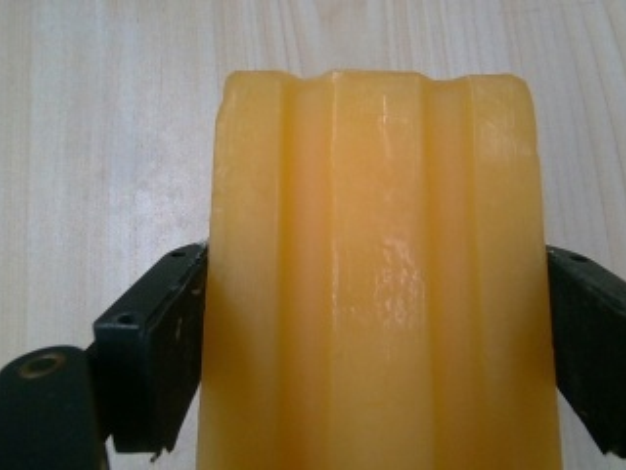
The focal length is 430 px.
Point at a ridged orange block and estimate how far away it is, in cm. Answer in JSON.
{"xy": [378, 365], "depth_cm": 7.5}
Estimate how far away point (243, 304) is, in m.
0.079
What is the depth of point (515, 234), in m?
0.080
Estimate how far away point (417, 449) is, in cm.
7.3
